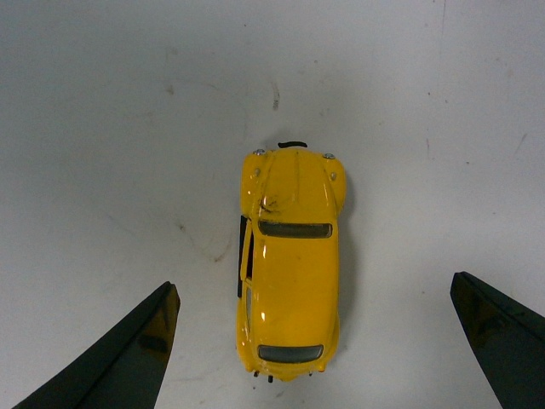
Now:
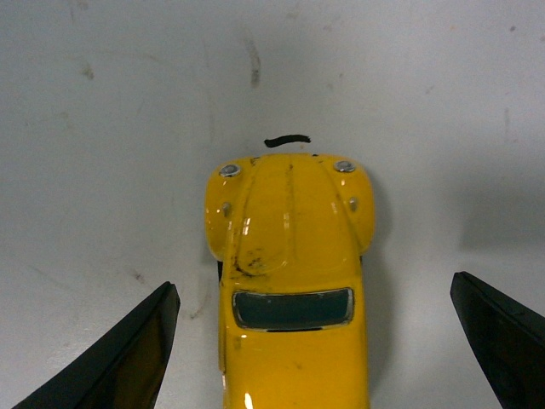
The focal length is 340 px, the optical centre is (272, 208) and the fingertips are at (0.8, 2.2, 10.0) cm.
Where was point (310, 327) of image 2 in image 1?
[305, 237]
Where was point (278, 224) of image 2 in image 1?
[288, 182]
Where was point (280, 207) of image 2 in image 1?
[290, 172]
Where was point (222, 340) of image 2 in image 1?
[247, 255]
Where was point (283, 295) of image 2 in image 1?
[289, 223]
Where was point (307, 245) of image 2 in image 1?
[306, 195]
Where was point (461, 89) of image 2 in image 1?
[400, 125]
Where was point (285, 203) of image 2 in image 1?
[293, 170]
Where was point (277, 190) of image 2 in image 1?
[289, 163]
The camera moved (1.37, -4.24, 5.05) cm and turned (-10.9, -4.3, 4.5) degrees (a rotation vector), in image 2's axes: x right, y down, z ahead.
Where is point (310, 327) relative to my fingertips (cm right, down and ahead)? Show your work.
Match in image 1: (305, 237)
Lens distortion: small
Without the rotation = (305, 237) rotated by (10.9, 4.3, -4.5) degrees = (331, 168)
Shift in y = 168 - 327 = -159 px
Pixels from centre = 168 - 208 = -40 px
Depth = (focal length * move down - pixels from centre * move ahead) / shift = (340 * (-4.24) - (-40) * 5.05) / (-159) = (-1441.6 - (-202)) / (-159) = -1239.6 / (-159) = 7.8 cm
Right of the camera = (x - centre x) * depth / focal length = (310 - 272) * 7.8 / 340 = 0.9 cm
Down from the camera = (y - centre y) * depth / focal length = (327 - 208) * 7.8 / 340 = 2.7 cm
Offset = (right, down, depth) - fingertips = (0.9, 2.7, 7.8) - (0.8, 2.2, 10.0) = (0.1, 0.5, -2.2) cm
Between the fingers? yes
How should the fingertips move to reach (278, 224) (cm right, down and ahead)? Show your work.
Match in image 1: (288, 182)
Lens distortion: small
Without the rotation = (288, 182) rotated by (10.9, 4.3, -4.5) degrees = (310, 113)
Shift in y = 113 - 224 = -111 px
Pixels from centre = 113 - 208 = -95 px
Depth = (focal length * move down - pixels from centre * move ahead) / shift = (340 * (-4.24) - (-95) * 5.05) / (-111) = (-1441.6 - (-479.75)) / (-111) = -961.85 / (-111) = 8.7 cm
Right of the camera = (x - centre x) * depth / focal length = (278 - 272) * 8.7 / 340 = 0.2 cm
Down from the camera = (y - centre y) * depth / focal length = (224 - 208) * 8.7 / 340 = 0.4 cm
Offset = (right, down, depth) - fingertips = (0.2, 0.4, 8.7) - (0.8, 2.2, 10.0) = (-0.6, -1.8, -1.3) cm
Between the fingers? no
